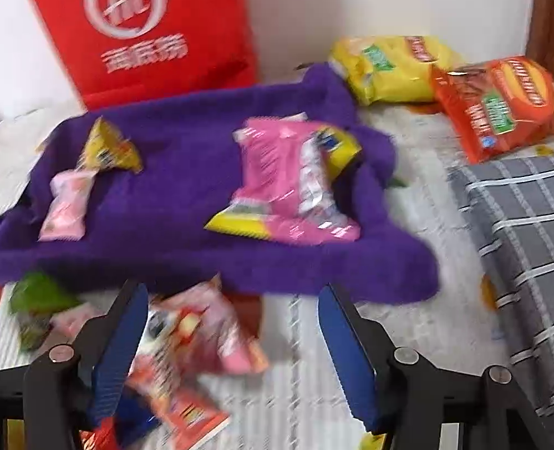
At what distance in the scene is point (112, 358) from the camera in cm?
7.5

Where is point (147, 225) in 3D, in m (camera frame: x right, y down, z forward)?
(-0.110, 0.001, 0.277)

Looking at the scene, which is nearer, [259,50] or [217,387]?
[217,387]

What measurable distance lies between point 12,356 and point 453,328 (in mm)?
340

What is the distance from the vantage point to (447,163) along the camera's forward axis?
0.30m

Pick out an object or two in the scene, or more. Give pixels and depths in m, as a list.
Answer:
- yellow chip bag (392,66): 0.329 m
- towel (182,211): 0.284 m
- orange chip bag (503,105): 0.276 m
- bright pink packet (281,188): 0.228 m

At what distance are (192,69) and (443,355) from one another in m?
0.35

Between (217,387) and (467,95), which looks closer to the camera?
(217,387)

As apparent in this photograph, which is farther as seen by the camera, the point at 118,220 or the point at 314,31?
the point at 314,31

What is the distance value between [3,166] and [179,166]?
11.82 inches

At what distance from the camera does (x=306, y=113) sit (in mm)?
336

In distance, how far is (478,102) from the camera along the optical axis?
0.28m

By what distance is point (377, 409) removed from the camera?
0.07 meters

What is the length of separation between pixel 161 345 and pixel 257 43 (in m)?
0.41

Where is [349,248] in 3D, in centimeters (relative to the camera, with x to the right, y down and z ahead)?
(4.6, 1.5, 21.1)

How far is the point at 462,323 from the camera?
206 millimetres

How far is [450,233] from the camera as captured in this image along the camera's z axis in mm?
252

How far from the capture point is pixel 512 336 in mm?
185
